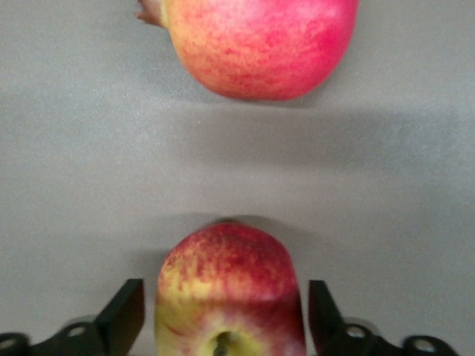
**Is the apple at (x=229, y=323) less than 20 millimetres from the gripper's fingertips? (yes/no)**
No

